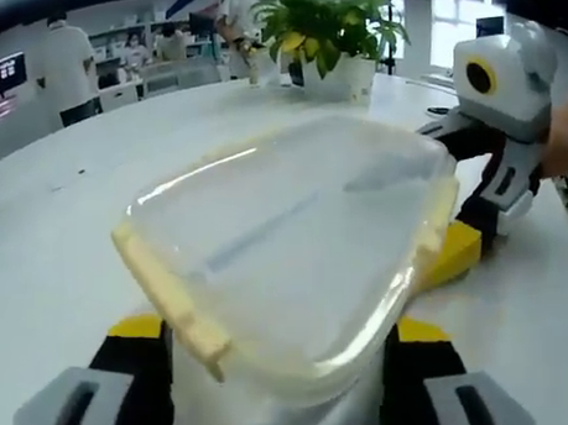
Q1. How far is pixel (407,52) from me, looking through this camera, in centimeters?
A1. 430.5 cm.

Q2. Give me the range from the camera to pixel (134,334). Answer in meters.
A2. 0.082 m.

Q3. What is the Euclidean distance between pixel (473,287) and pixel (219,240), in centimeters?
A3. 17.0 cm.

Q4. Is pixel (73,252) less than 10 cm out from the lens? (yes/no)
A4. No.

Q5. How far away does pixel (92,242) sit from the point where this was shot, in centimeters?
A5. 17.8 cm.

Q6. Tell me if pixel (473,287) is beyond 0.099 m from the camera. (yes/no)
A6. Yes.

